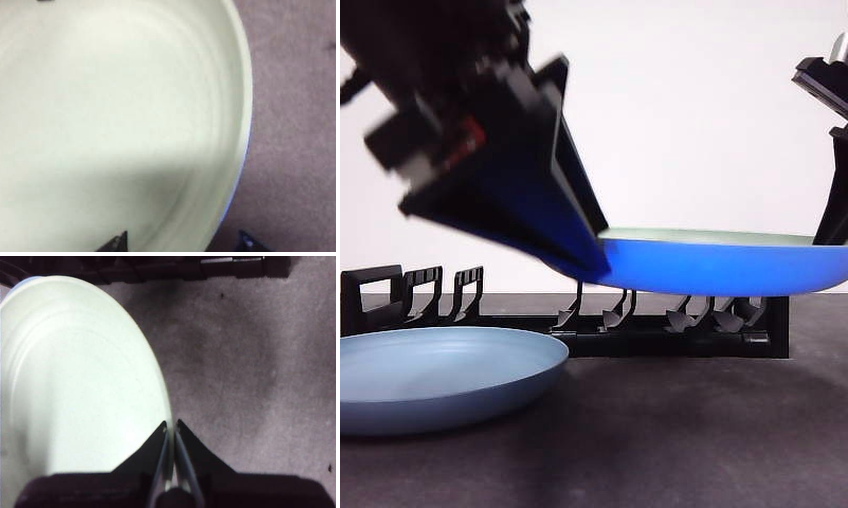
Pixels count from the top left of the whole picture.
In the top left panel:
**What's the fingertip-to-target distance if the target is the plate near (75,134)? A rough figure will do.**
The distance from the fingertips to the plate near (75,134) is 11 centimetres.

